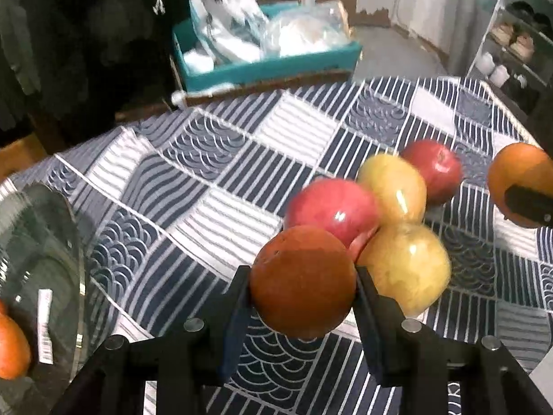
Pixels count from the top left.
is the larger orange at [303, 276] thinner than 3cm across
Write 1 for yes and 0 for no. 0
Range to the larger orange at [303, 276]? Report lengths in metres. about 0.094m
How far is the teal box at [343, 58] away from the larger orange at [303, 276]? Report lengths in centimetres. about 50.8cm
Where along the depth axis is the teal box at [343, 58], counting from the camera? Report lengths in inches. about 19.3in
